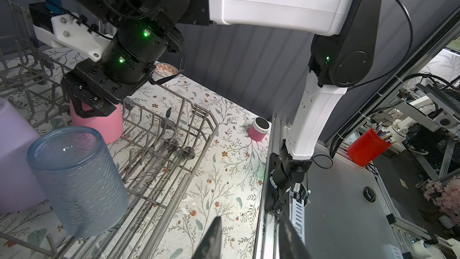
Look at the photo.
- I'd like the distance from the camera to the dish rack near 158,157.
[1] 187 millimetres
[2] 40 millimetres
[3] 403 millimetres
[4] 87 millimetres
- 3
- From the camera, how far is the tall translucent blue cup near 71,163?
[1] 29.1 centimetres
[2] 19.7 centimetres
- 2
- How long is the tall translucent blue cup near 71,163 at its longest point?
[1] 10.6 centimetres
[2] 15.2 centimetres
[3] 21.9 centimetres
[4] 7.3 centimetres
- 2
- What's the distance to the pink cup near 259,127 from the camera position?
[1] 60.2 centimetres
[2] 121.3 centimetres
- 1
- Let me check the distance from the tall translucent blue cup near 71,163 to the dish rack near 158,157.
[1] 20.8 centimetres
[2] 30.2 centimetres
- 1
